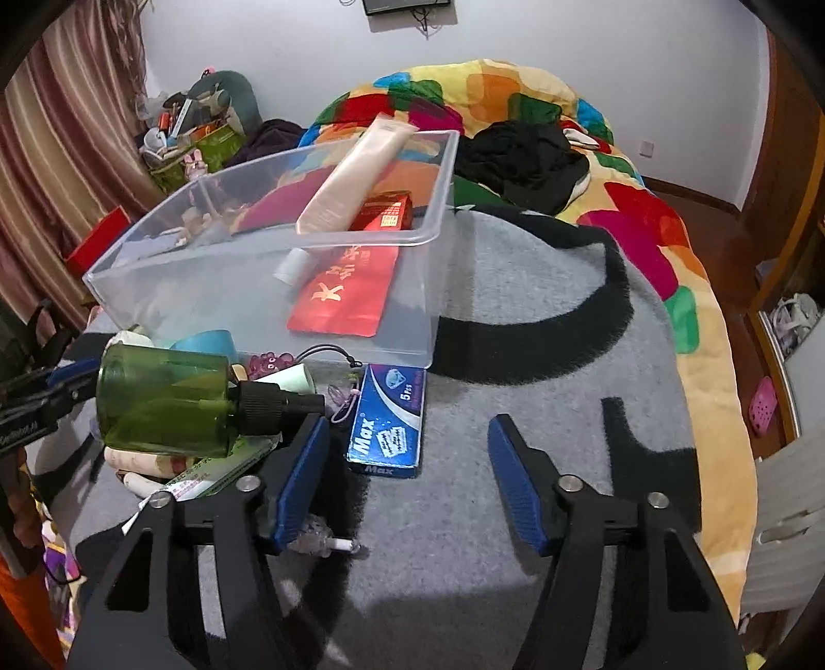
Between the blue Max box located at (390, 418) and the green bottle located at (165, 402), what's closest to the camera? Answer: The green bottle.
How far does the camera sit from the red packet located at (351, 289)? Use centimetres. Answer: 11.8 centimetres.
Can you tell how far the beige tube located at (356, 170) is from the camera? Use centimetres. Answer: 17.0 centimetres.
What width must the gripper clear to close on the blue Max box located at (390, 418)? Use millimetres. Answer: 28 millimetres.
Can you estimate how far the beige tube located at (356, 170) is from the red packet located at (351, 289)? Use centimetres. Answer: 9.8 centimetres.
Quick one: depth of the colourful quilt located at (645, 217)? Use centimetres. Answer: 38.6 centimetres.
